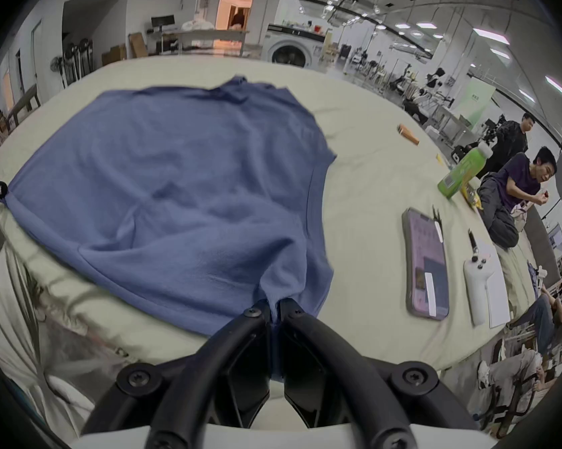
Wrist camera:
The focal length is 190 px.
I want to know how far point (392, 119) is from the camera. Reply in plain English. Somewhere near 59 cm.
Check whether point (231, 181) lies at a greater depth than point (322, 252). Yes
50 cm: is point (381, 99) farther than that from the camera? Yes
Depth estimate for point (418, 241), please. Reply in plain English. Point (418, 241) sits about 22 cm away.
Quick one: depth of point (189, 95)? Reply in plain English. I'd say 34 cm.
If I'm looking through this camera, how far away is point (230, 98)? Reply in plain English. That's 33 cm.
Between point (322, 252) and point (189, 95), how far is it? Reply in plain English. It's about 44 cm.
